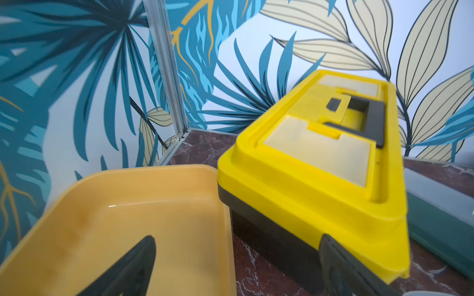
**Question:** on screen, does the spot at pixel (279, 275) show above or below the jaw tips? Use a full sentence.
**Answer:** In the picture, the spot at pixel (279, 275) is below the jaw tips.

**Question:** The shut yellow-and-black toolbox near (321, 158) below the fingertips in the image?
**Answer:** No.

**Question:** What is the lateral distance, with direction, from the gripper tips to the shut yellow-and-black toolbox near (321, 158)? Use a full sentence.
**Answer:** To be in line with the shut yellow-and-black toolbox near (321, 158), the fingertips should slide 81 mm right.

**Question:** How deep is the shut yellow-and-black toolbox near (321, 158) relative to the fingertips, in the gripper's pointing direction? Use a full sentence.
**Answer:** Counting only the direction the gripper points, the shut yellow-and-black toolbox near (321, 158) is ahead of the jaw tips by 75 mm.

